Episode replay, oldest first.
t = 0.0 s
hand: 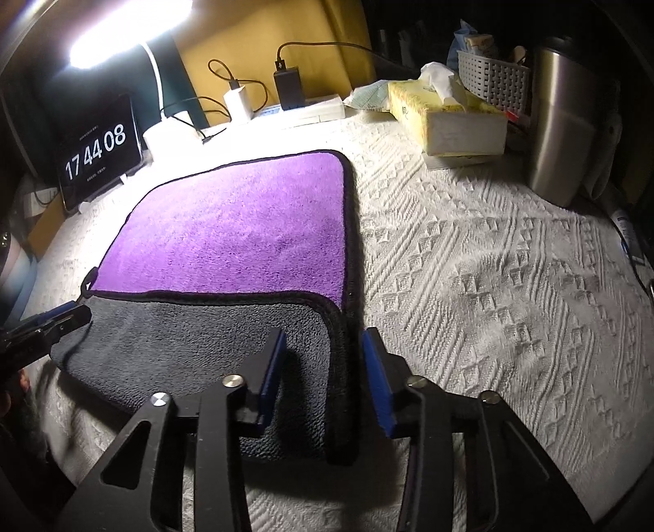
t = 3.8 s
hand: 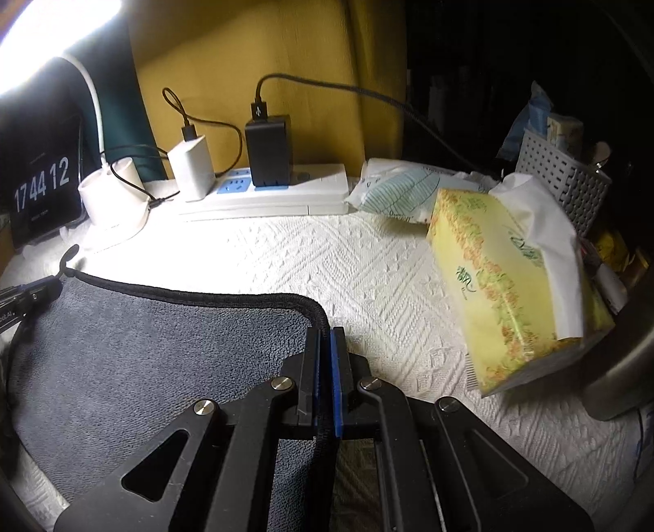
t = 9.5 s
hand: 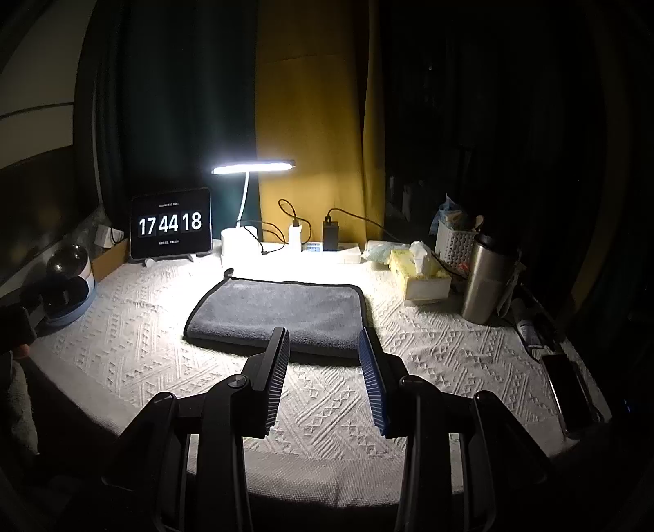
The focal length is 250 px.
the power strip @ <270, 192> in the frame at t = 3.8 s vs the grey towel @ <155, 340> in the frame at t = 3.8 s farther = The power strip.
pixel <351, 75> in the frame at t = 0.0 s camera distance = 0.337 metres.
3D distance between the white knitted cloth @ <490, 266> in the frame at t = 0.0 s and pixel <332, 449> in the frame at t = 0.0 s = 0.149 metres.
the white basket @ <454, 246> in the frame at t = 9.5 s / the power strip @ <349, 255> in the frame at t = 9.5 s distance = 0.262 metres.
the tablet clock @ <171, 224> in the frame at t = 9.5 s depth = 0.586 metres.
